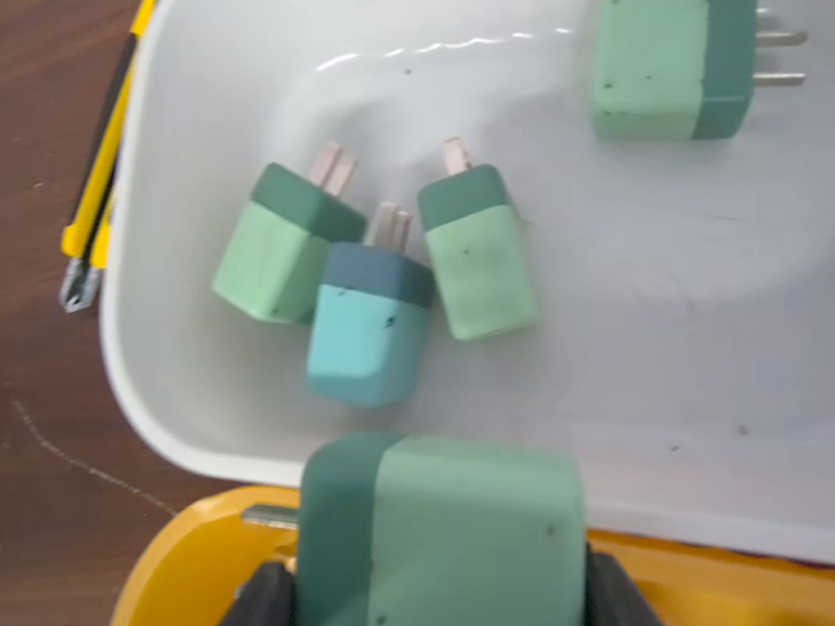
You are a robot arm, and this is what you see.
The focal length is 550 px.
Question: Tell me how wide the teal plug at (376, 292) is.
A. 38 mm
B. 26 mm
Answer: A.

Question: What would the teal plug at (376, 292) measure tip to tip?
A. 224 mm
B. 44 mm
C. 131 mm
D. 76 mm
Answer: D.

